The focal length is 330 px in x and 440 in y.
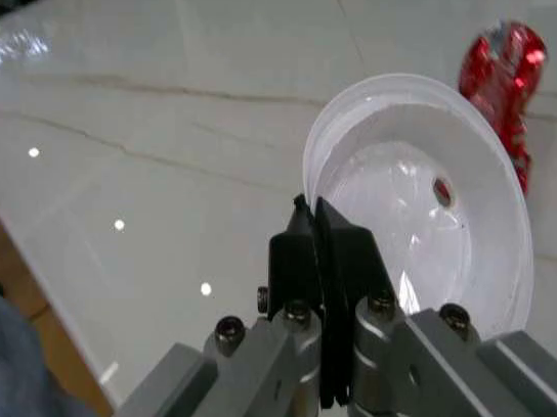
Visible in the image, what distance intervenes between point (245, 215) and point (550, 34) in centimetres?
32.3

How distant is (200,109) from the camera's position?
0.334 meters

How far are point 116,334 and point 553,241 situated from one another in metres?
0.262

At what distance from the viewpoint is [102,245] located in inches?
9.64

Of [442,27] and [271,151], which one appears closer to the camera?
[271,151]

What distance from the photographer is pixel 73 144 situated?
33.5 centimetres

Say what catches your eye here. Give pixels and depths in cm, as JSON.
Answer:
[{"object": "round white plastic lid", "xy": [425, 228], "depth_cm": 16.7}]

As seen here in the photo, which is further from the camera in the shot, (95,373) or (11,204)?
(11,204)

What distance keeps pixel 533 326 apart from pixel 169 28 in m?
0.483

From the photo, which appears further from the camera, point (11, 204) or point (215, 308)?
point (11, 204)

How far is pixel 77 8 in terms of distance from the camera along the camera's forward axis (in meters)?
0.603

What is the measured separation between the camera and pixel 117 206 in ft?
0.879

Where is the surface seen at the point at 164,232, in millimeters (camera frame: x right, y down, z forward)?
(-84, 13, 243)

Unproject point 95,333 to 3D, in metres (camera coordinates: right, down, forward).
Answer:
(-0.113, 0.058, 0.202)

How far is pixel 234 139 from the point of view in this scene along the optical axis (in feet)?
0.969

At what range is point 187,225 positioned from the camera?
0.798 ft

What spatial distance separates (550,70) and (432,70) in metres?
0.094

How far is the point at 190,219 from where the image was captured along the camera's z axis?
9.71 inches
